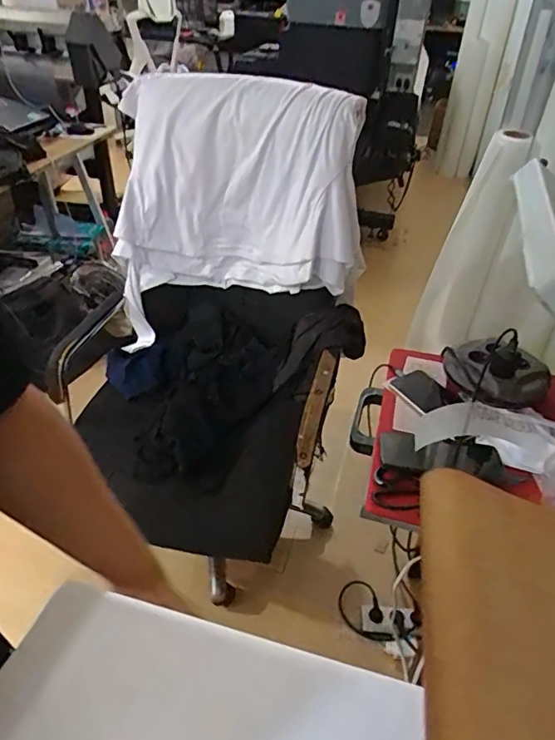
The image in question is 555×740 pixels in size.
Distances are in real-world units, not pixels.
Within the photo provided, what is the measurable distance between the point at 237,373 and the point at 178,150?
1.892 feet

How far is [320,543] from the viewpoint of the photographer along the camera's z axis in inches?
58.71

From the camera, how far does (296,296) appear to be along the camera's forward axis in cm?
127.7

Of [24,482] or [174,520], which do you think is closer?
[24,482]

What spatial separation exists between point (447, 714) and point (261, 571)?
4.492ft

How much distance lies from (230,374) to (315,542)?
1.849 feet

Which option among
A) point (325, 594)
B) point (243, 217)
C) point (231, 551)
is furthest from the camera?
point (325, 594)

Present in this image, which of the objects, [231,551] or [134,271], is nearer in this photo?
[231,551]

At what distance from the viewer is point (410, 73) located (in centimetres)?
247.8

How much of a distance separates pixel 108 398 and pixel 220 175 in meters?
0.612

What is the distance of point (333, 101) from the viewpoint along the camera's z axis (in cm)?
112.1

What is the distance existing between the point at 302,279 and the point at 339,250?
11.8cm

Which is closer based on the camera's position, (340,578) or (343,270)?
(343,270)

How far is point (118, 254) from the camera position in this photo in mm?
1283

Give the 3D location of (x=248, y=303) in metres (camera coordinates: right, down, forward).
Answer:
(-0.076, -0.176, 1.352)

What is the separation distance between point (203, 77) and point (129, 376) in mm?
777

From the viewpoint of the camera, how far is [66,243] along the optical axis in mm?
2298

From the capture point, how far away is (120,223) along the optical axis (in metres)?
1.258

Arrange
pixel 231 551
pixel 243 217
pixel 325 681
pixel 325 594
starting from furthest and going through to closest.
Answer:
pixel 325 594 > pixel 243 217 > pixel 231 551 > pixel 325 681

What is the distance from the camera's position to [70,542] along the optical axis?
47.3 cm

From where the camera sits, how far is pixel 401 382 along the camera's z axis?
88.2 centimetres

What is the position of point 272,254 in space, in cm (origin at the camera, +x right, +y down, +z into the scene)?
(-1.3, -28.7, 126.5)

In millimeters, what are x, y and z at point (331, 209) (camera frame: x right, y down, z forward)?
(123, -363, 1151)
